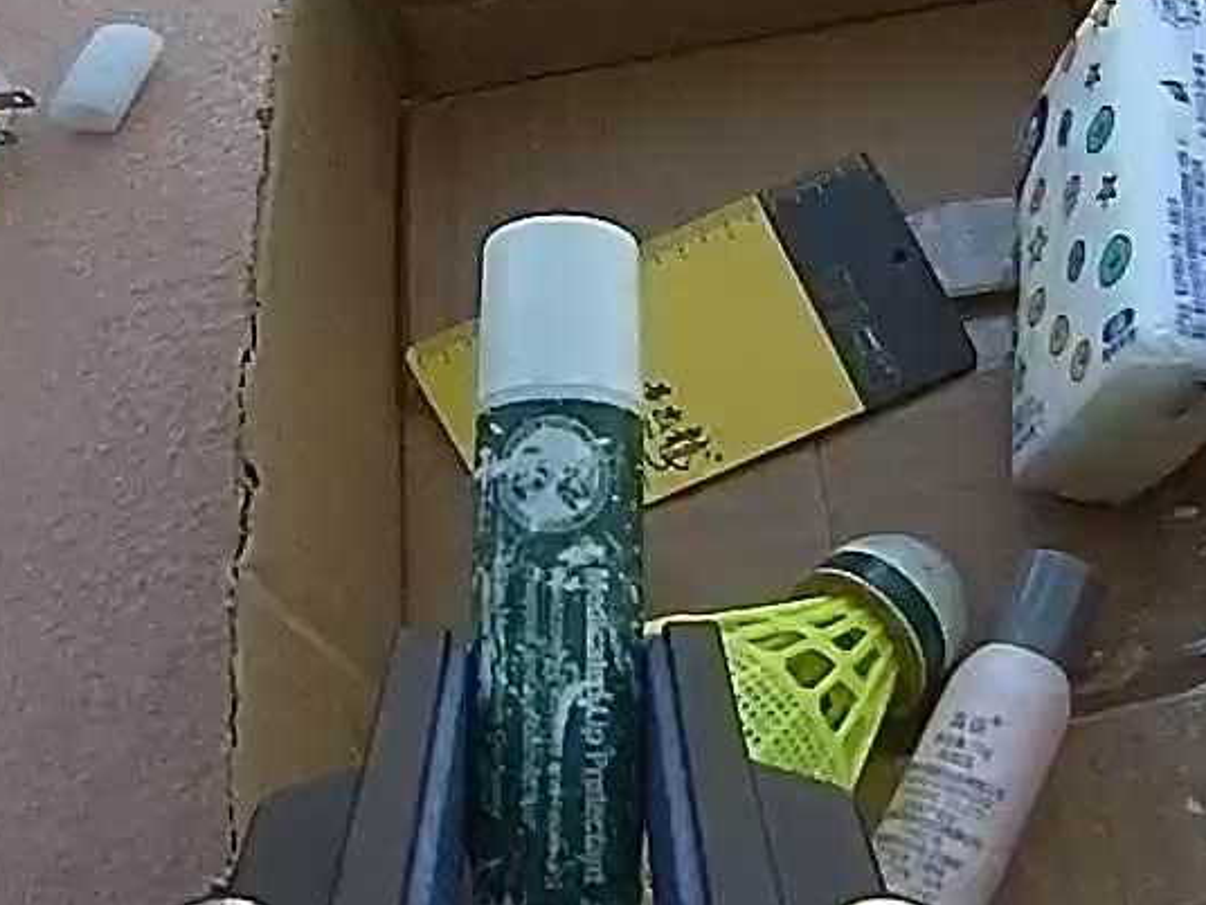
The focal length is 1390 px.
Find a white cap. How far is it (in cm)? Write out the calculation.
Location: (561, 311)
Edges: (480, 309), (638, 313)
Size in the image = √((638 - 480)² + (313 - 309)²) = 158 px
Real size ≈ 1.5 cm
Depth = focal length · real size / size in the image = 1390 · 1.5 / 158 = 13.2 cm
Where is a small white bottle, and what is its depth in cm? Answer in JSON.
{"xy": [975, 744], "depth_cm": 18.7}
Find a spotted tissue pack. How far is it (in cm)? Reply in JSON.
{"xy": [1144, 237], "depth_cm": 19.1}
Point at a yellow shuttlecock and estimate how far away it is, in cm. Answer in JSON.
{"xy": [829, 642], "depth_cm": 19.7}
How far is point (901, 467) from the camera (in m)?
0.243
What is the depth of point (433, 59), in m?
0.309
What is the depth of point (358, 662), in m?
0.221
